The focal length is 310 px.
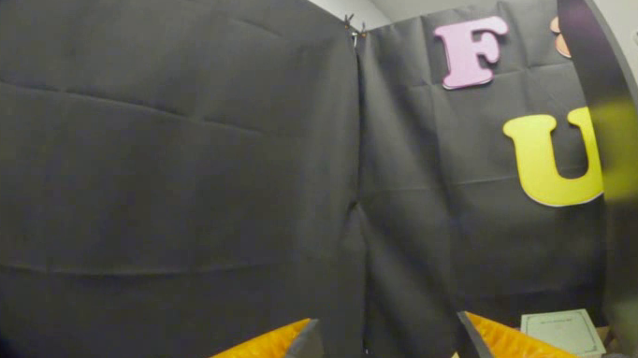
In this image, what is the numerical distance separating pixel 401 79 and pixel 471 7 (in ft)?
1.670

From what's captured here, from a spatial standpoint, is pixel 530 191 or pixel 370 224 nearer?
pixel 530 191

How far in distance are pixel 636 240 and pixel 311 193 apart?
0.844 metres

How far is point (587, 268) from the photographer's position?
57.6 centimetres

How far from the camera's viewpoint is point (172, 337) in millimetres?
510

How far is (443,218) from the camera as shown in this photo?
91.5 centimetres

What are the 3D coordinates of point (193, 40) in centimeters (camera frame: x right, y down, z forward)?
(-36.6, -41.1, 68.5)

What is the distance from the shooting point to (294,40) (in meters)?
0.981

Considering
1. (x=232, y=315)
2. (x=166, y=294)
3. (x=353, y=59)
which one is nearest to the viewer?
(x=166, y=294)

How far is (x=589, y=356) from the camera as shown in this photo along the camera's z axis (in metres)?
0.279

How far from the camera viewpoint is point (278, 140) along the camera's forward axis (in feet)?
2.834

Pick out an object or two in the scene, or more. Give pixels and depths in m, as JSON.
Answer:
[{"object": "green booklet", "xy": [562, 330], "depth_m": 0.416}]

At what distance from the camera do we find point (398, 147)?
1045 millimetres

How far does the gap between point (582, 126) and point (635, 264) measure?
0.579 meters

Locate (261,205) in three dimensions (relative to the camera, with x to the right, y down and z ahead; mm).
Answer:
(-154, 78, 779)

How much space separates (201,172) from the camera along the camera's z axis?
0.671 m

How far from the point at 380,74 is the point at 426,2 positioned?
6.308ft

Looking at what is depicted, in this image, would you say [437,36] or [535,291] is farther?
[437,36]
